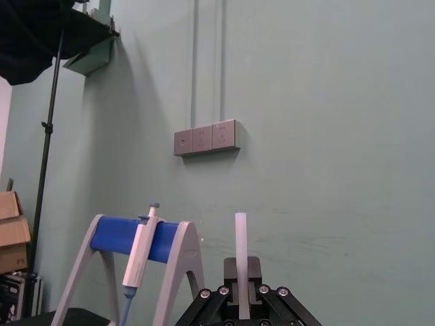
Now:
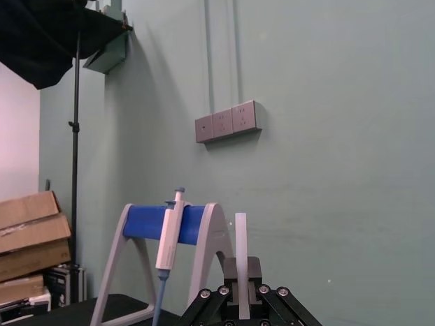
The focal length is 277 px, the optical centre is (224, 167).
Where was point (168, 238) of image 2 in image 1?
[139, 254]
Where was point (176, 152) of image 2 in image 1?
[152, 163]
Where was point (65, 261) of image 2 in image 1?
[21, 268]
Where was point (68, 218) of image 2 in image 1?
[29, 222]
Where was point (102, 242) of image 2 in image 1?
[65, 250]
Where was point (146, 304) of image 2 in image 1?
[108, 321]
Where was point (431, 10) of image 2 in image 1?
[400, 56]
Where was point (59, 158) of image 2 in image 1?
[26, 157]
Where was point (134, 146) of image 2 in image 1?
[109, 152]
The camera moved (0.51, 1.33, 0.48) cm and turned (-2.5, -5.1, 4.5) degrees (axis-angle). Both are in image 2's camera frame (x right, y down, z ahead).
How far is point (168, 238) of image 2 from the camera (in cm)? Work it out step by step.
Match in image 1: (139, 254)
Lens distortion: small
With the camera's turn undone = (139, 254) rotated by (2.5, 5.1, -4.5) degrees = (173, 244)
Disparity in y = 244 - 238 = 6 px, too small to triangulate
Depth by eye: about 47.7 cm
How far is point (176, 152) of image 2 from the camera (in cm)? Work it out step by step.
Match in image 1: (152, 163)
Lens distortion: small
With the camera's turn undone = (152, 163) rotated by (2.5, 5.1, -4.5) degrees = (177, 156)
Disparity in y = 156 - 152 = 4 px, too small to triangulate
Depth by eye: about 112.5 cm
